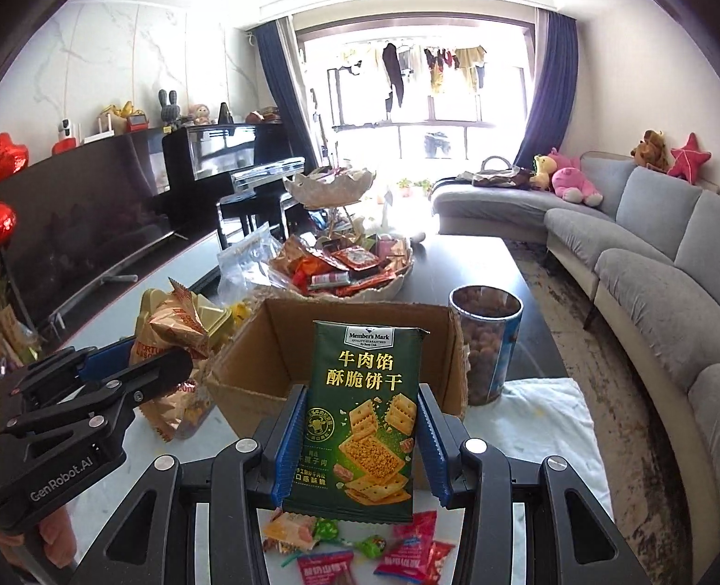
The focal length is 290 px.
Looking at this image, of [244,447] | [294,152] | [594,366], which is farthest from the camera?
[294,152]

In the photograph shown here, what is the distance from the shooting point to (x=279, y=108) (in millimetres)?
2262

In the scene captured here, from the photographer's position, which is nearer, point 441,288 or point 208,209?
point 441,288

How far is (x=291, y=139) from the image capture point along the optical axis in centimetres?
239.8

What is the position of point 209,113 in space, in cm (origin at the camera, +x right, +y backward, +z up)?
(-113.8, -166.0, 139.6)

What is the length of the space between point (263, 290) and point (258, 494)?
549mm

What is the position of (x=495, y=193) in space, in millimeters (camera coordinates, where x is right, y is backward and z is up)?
(856, -1611, 647)

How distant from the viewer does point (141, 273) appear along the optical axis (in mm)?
1118

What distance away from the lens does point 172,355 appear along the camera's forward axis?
116mm

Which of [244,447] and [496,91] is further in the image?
[496,91]

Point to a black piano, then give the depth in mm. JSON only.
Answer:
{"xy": [226, 151], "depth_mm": 1736}

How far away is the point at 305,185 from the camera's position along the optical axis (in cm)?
50.9

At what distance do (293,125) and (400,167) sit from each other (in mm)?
1918

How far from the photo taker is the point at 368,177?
20.74 inches

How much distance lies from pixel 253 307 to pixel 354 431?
18.95 inches

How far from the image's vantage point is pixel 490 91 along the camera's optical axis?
8.540ft

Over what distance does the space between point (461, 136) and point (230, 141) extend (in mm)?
3109

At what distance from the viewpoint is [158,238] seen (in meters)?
1.454

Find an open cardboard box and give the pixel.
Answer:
(356, 319)

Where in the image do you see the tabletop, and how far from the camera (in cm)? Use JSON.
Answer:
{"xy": [542, 412], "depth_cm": 30.9}
